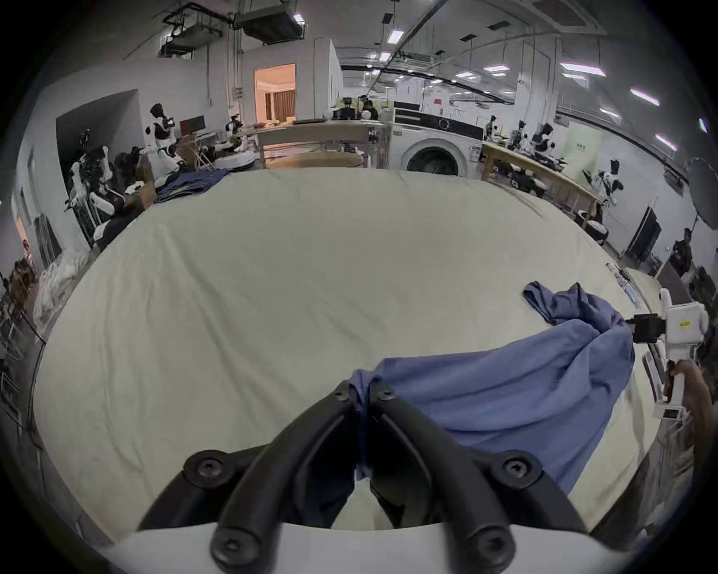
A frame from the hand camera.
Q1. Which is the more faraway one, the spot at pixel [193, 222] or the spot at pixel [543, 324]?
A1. spot at pixel [193, 222]

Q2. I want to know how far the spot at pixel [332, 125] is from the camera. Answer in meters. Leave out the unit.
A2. 1.020

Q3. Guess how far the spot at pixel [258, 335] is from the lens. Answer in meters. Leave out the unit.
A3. 0.220

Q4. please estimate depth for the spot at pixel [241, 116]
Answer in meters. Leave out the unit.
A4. 3.846

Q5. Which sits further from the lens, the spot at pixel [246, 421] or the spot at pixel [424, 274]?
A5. spot at pixel [424, 274]

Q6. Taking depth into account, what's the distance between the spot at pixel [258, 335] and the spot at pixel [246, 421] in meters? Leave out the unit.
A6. 0.097

